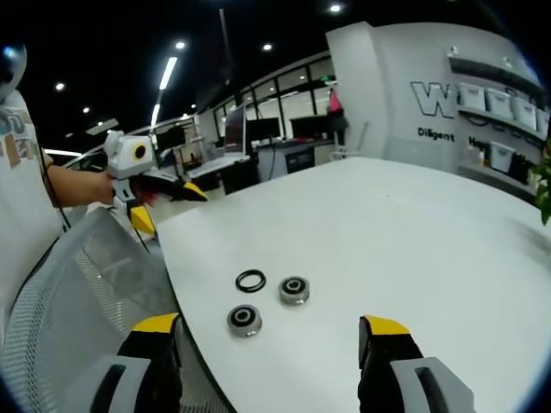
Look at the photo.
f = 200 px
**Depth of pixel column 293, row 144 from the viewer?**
88.0in

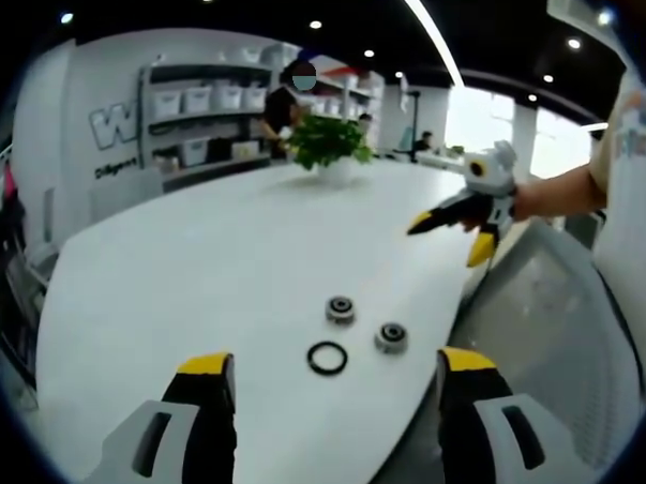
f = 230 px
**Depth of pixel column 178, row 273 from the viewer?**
14.9in

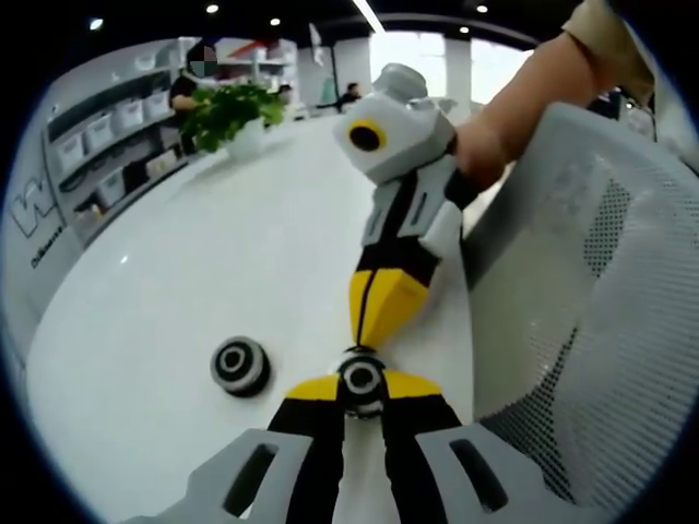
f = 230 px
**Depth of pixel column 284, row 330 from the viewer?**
6.8in

